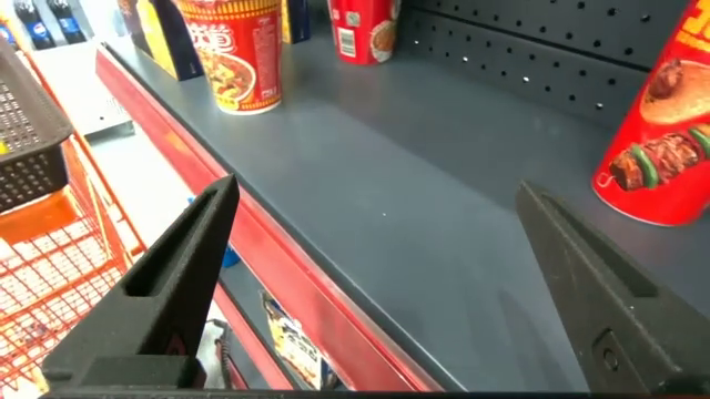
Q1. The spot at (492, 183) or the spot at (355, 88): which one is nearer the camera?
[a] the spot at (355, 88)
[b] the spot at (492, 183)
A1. b

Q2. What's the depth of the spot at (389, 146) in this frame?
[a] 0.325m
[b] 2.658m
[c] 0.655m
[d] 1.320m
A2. a

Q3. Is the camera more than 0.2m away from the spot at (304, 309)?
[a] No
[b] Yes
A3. b

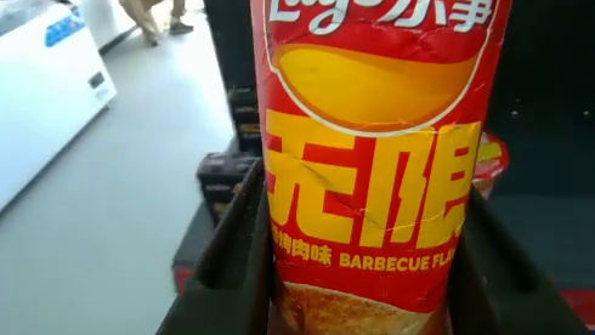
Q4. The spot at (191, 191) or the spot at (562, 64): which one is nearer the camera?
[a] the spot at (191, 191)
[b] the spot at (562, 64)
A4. b

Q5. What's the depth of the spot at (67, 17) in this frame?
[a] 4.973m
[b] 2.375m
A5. b

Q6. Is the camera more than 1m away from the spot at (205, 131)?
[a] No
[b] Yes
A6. b

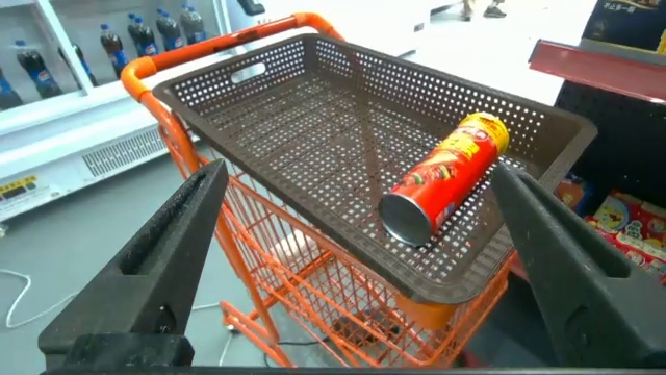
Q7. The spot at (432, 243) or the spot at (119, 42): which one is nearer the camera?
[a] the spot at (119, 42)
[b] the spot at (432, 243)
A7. b

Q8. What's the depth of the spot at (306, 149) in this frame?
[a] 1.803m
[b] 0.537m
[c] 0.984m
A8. b

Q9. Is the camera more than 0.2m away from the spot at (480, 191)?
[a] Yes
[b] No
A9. a

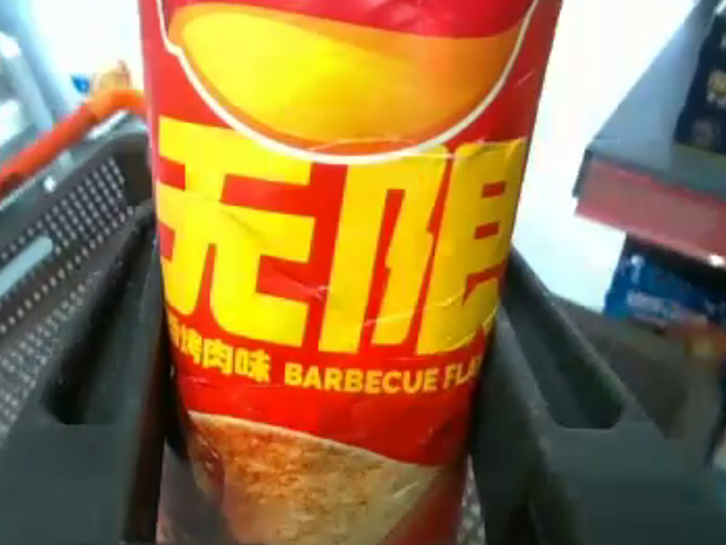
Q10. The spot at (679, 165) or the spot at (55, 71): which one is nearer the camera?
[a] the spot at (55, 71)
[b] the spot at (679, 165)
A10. b

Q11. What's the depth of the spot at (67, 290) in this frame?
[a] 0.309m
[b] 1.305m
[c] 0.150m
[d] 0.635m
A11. d

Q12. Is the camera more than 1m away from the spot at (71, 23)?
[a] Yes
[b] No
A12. a

